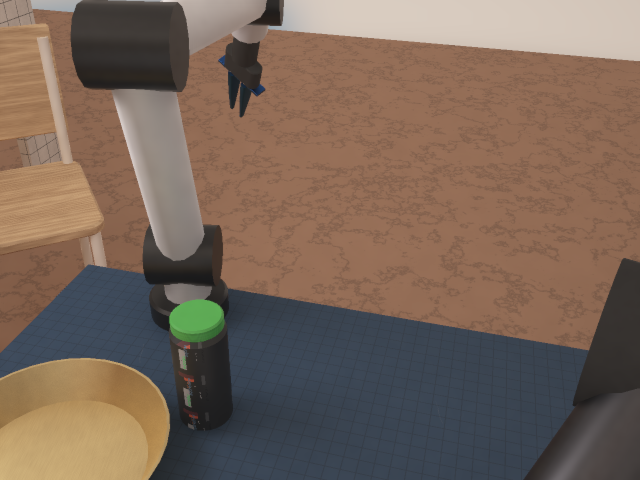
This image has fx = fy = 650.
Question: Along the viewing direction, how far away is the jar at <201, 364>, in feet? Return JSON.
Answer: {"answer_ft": 2.2}

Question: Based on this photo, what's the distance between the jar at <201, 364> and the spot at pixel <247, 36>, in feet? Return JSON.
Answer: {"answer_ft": 1.9}

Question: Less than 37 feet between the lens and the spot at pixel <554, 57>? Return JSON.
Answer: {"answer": true}

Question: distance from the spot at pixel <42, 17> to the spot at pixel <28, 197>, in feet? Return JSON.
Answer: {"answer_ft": 13.4}

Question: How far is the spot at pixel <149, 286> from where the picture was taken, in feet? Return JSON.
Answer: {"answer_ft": 3.1}

